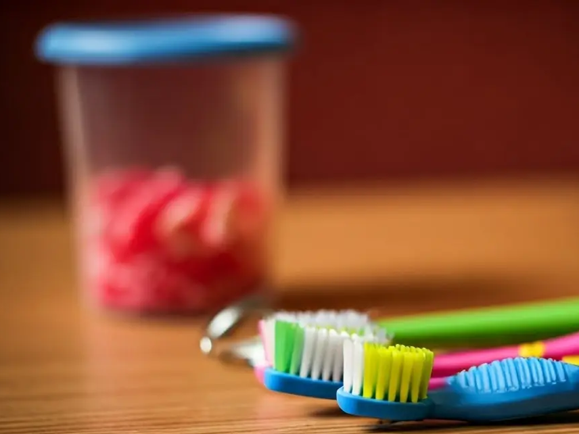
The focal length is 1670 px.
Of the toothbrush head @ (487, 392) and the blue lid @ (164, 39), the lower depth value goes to the toothbrush head.
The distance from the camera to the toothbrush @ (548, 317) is 449 millimetres.
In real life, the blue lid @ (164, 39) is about 75 millimetres long.
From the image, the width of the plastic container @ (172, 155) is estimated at 89 millimetres.
